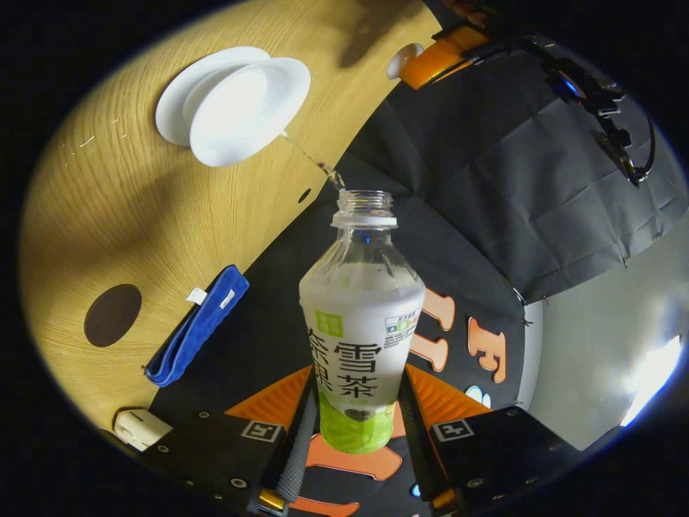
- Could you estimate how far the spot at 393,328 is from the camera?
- 8.4 cm
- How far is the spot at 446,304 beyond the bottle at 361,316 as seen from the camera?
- 64.9 cm
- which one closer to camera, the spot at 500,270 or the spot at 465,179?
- the spot at 465,179
